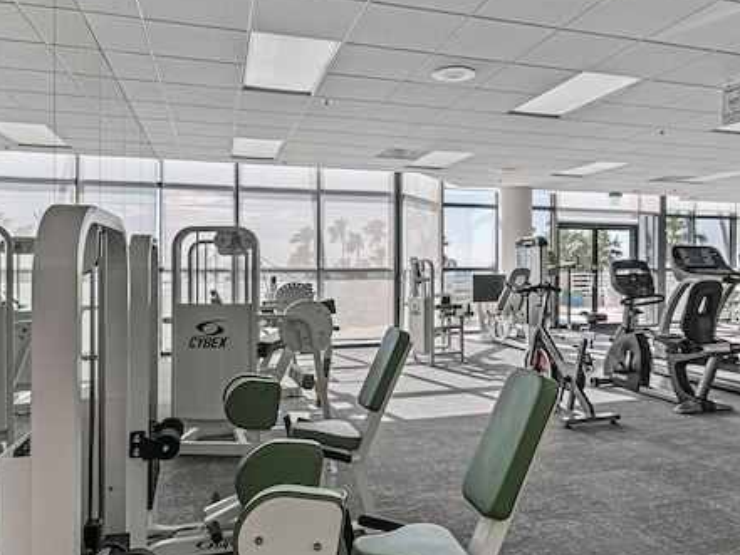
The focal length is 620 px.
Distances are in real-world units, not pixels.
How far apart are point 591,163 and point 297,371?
563 centimetres

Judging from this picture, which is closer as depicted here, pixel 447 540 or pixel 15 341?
pixel 447 540

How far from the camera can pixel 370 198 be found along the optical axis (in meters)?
10.1

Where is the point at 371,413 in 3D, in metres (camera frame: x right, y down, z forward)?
(0.01, 0.63, 2.87)

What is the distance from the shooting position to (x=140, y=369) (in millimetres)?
2693

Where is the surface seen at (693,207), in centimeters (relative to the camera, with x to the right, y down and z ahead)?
(693, -151, 1302)

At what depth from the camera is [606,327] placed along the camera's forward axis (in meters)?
9.99

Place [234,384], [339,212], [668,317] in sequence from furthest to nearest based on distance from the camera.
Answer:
[339,212] > [668,317] > [234,384]

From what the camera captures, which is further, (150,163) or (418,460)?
(150,163)

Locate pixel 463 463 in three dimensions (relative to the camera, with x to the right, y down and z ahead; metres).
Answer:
(0.62, 1.23, 4.09)

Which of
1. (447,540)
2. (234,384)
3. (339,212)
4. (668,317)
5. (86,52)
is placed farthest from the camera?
(339,212)

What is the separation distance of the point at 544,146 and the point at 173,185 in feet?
17.4

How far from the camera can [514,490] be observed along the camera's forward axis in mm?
1627

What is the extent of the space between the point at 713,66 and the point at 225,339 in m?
3.95

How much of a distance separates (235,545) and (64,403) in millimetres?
534

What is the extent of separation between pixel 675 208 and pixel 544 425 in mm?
12871

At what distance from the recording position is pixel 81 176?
4.25m

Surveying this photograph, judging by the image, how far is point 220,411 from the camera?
4.29 metres

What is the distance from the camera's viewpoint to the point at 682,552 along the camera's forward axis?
9.09 feet

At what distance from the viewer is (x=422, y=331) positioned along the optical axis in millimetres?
8486

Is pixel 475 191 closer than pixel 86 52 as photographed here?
No

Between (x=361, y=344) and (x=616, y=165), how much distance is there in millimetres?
4667

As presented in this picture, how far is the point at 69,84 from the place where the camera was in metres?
3.72
